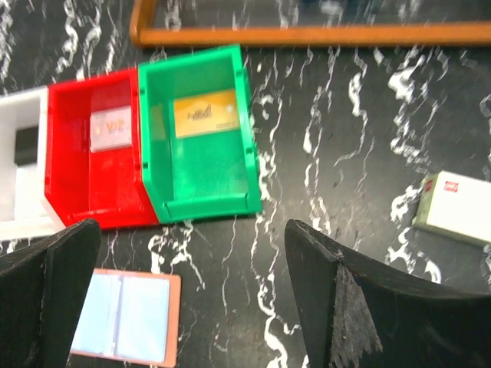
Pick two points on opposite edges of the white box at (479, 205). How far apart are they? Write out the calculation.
Real size ≈ 6.2 cm
Edge pixels: (470, 242), (485, 181)
Size in pixels = √((485 - 470)² + (242 - 181)²) = 63 px
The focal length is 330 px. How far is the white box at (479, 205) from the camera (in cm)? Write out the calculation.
Depth = focal length · real size / size in pixels = 330 · 6.2 / 63 = 32.5 cm
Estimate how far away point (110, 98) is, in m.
0.437
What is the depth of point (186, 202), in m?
0.373
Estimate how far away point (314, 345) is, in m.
0.111
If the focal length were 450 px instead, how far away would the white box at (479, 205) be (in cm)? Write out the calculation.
Depth = focal length · real size / size in pixels = 450 · 6.2 / 63 = 44.3 cm
